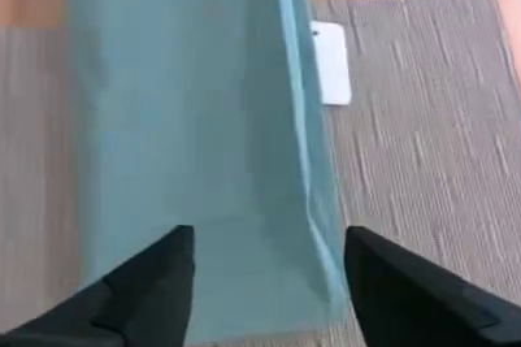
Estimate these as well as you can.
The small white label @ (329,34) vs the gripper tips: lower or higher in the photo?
The small white label @ (329,34) is higher in the photo.
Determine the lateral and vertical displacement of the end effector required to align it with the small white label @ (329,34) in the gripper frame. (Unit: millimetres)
It's 38 mm right and 49 mm up in the gripper's frame.
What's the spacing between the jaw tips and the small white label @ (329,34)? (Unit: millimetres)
My estimate: 176 mm.
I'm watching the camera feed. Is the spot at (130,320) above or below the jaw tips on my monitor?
The spot at (130,320) appears below the jaw tips in the picture.
